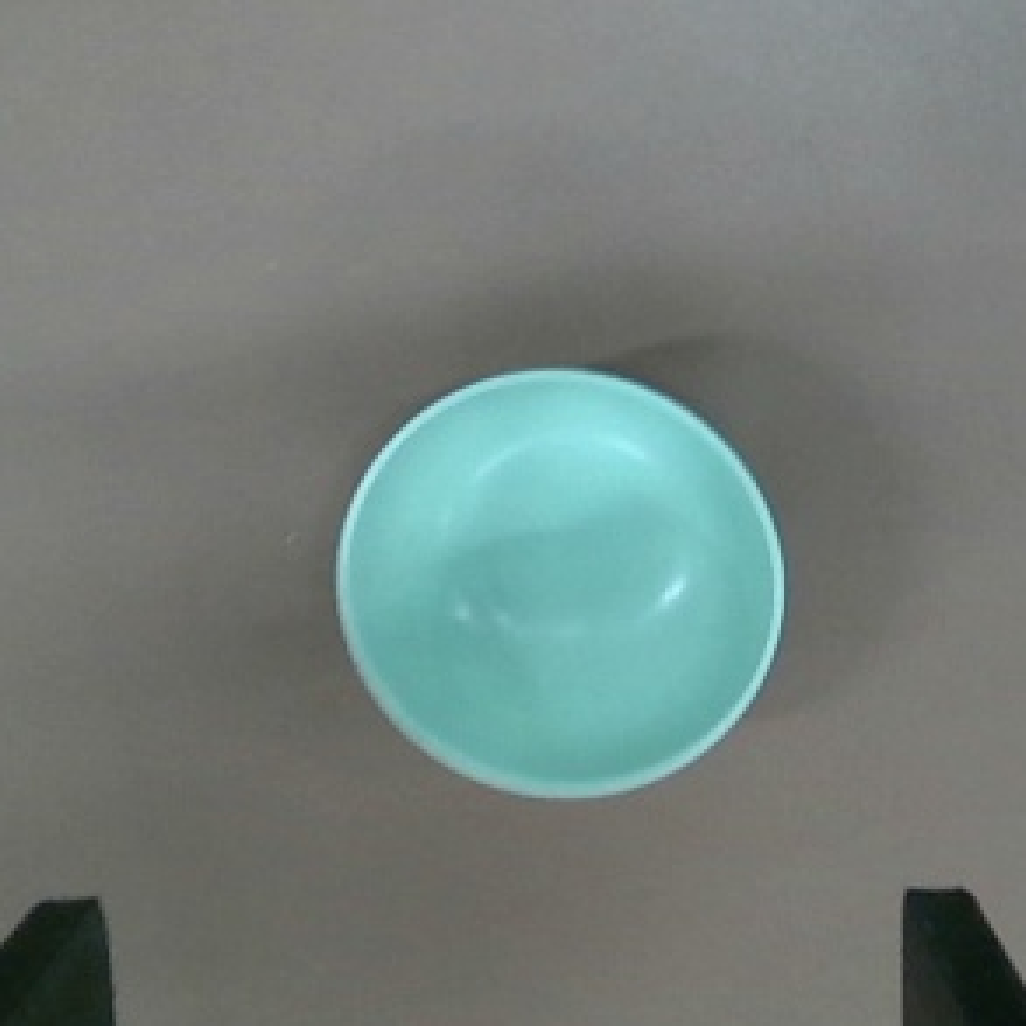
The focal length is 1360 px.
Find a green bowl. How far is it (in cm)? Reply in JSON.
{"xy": [562, 583], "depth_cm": 45.1}
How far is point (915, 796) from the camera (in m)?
0.467
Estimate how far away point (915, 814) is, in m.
0.469
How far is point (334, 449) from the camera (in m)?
0.456
